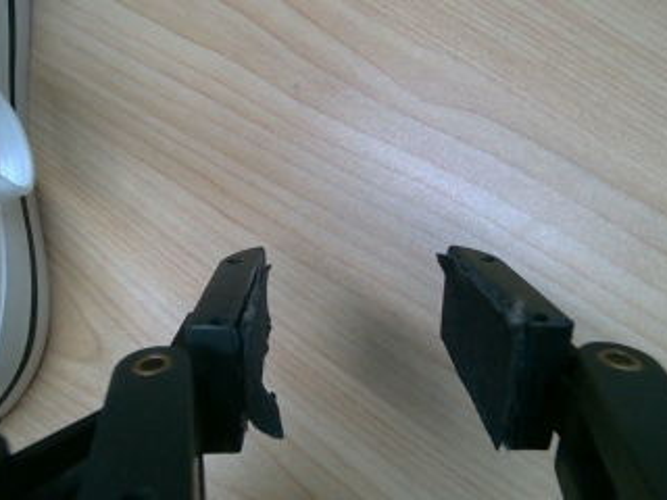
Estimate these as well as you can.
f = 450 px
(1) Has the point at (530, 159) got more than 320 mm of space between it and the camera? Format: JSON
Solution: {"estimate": false}
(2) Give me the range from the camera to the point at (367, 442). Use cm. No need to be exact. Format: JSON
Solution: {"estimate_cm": 13}
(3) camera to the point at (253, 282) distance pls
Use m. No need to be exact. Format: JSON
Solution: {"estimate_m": 0.09}
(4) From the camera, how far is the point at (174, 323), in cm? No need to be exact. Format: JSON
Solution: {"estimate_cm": 13}
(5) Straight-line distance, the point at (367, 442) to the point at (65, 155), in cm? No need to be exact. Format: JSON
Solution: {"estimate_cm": 13}
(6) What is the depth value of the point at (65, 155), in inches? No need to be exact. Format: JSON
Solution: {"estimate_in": 6}
